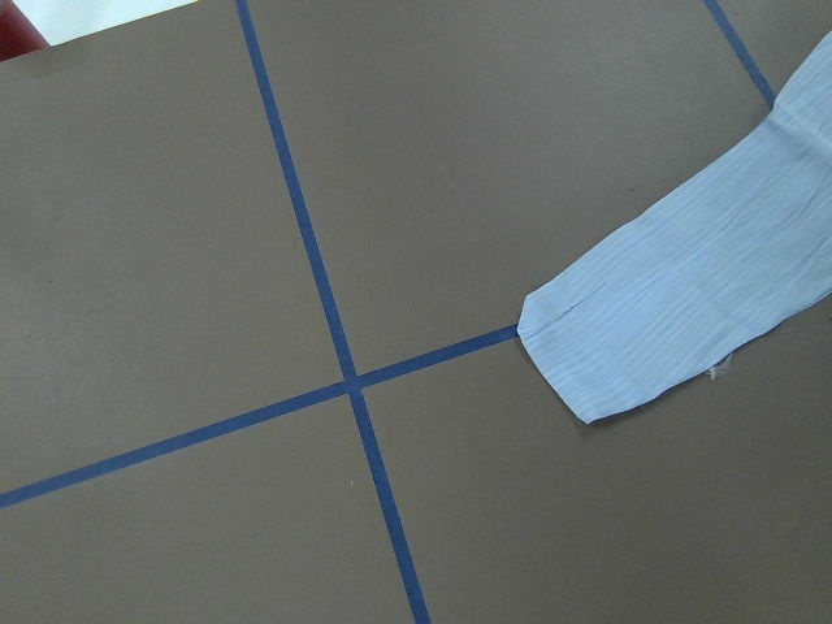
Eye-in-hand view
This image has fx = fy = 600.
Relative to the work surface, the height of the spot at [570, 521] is 0 millimetres.
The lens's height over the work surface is 440 millimetres.
